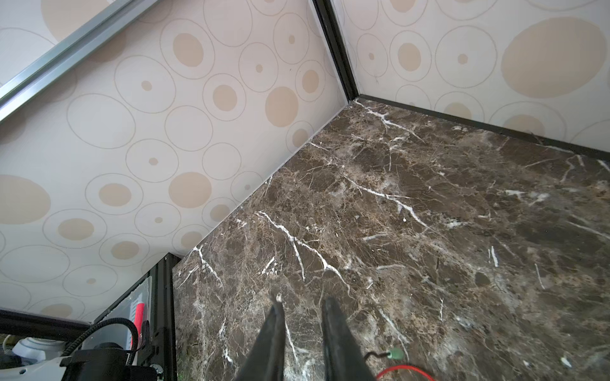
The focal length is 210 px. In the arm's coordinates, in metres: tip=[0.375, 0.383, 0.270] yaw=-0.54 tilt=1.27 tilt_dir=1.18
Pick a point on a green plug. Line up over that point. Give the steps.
Green plug: at (397, 355)
Spot straight below the gripper: (395, 370)
Offset right in the image ≈ 0.006 m
Offset up in the image ≈ 0.014 m
Image right, in the arm's axes = (cos(yaw), sin(yaw)) = (cos(-0.54), sin(-0.54)) = (0.858, -0.514)
Image up, in the arm's axes = (-sin(yaw), cos(yaw)) = (0.514, 0.858)
Move = offset right × image right + offset up × image up = 0.006 × (0.858, -0.514) + 0.014 × (0.514, 0.858) = (0.012, 0.009) m
Goal = tip + move = (0.375, 0.383) + (0.012, 0.009) = (0.387, 0.392) m
Length of the move = √(0.012² + 0.009²) = 0.015 m
Lined up before the move (within 0.02 m)? 0.015 < 0.02, so yes
